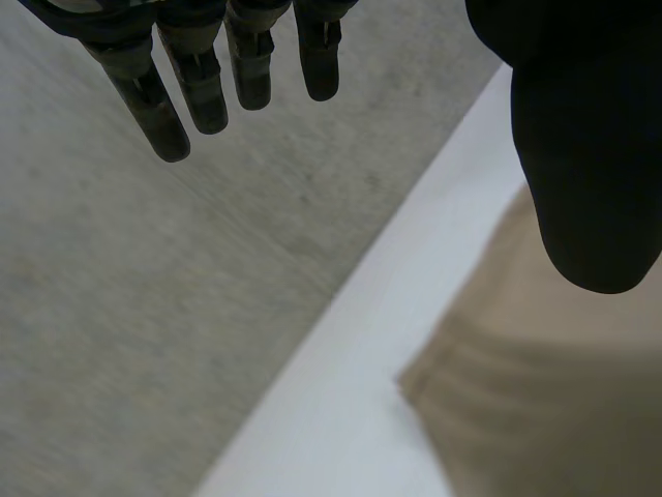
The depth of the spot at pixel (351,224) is 29.1 in.
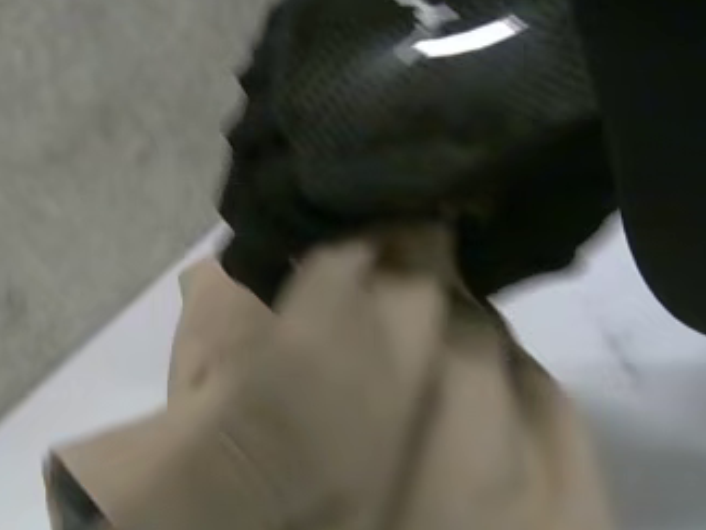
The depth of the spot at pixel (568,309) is 18.2 in.
